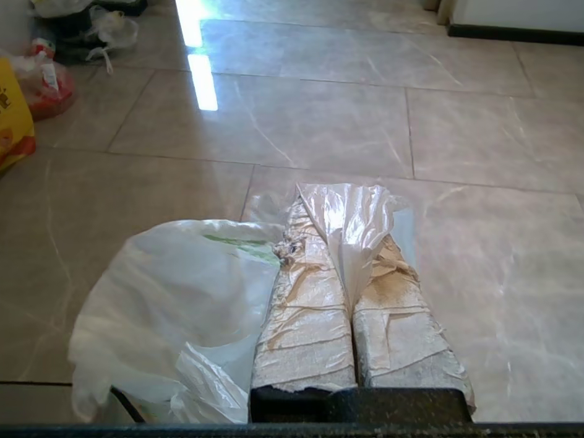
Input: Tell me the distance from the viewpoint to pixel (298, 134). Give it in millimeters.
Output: 1143
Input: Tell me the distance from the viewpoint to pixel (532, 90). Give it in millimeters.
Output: 1295
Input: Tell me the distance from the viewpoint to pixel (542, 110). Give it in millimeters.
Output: 1222
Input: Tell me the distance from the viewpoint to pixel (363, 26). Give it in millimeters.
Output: 1552
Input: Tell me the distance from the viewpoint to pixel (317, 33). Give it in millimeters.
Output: 1514
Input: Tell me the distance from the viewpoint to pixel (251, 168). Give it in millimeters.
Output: 1053
